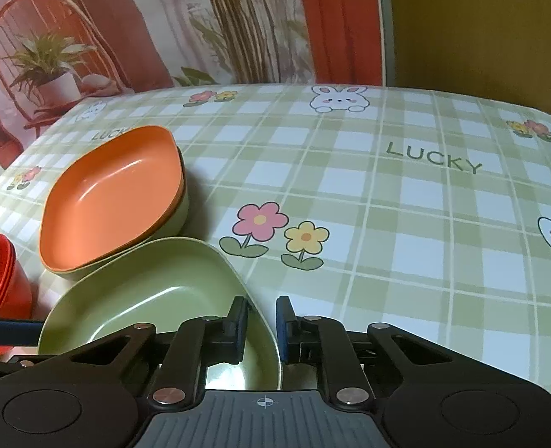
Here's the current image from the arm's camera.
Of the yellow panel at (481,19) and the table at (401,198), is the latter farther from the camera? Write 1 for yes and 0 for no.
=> 0
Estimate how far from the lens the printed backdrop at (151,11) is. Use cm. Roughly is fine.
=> Approx. 42 centimeters.
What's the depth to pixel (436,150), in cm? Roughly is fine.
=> Approx. 27 centimeters.
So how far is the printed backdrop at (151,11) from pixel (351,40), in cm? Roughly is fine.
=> Approx. 34 centimeters.
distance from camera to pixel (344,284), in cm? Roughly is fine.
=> Approx. 19 centimeters.
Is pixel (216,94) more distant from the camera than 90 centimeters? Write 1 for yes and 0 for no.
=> 0
